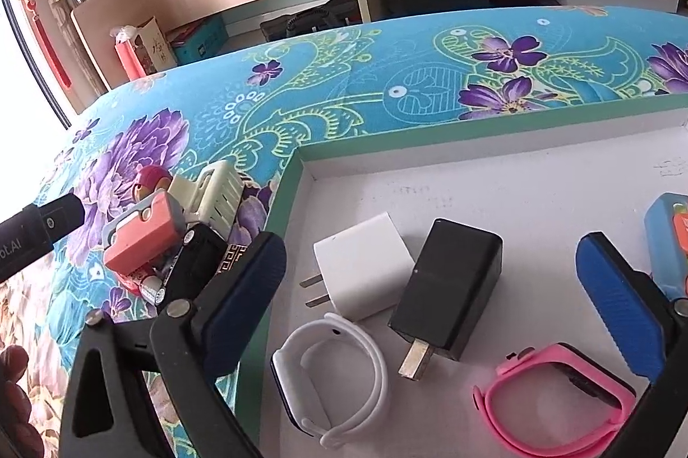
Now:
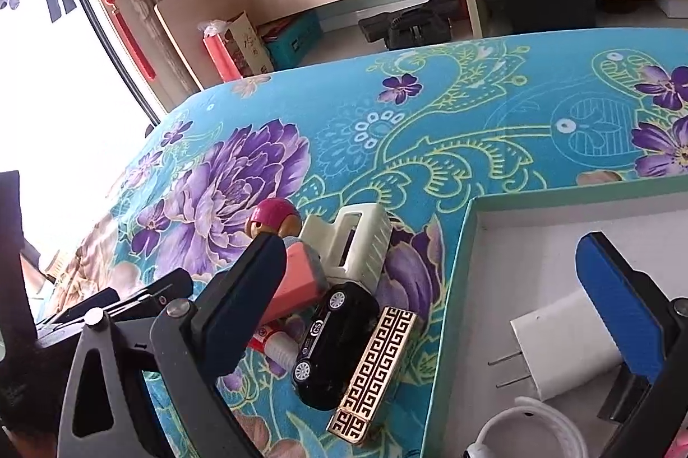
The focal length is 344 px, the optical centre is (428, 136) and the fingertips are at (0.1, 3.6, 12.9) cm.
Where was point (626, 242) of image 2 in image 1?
[438, 183]
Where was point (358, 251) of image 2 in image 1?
[208, 198]
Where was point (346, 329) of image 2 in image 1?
[197, 264]
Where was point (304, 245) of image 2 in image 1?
[166, 194]
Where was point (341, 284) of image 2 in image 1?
[194, 225]
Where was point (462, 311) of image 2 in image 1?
[283, 242]
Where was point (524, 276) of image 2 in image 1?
[343, 214]
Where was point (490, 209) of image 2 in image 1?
[312, 158]
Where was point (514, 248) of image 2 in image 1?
[337, 192]
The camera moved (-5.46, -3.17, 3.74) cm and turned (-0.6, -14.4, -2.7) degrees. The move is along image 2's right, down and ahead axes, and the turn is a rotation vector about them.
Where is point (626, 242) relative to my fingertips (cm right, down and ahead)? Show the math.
Match in image 1: (438, 183)
Lens distortion: too large to triangulate
Estimated depth ≈ 16.4 cm
Right of the camera ≈ 11.1 cm
Down from the camera ≈ 6.0 cm
From the fingertips = (right, down, depth) - fingertips = (11.1, 6.0, 16.4) - (0.1, 3.6, 12.9) = (11.0, 2.4, 3.5) cm
Between the fingers? no
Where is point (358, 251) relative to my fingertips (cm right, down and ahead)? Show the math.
Match in image 1: (208, 198)
Lens distortion: large, but it has little effect on this depth
With the camera's turn undone = (208, 198) rotated by (0.6, 14.4, 2.7) degrees = (313, 180)
Shift in y = 180 - 251 = -71 px
Pixels from centre = 180 - 136 = 44 px
Depth = (focal length × move down - pixels from centre × move ahead) / shift = (344 × (-3.17) - 44 × 3.74) / (-71) = (-1090.48 - 164.56) / (-71) = -1255.04 / (-71) = 17.7 cm
Right of the camera ≈ -3.8 cm
Down from the camera ≈ 6.3 cm
From the fingertips = (right, down, depth) - fingertips = (-3.8, 6.3, 17.7) - (0.1, 3.6, 12.9) = (-3.9, 2.7, 4.8) cm
Between the fingers? no
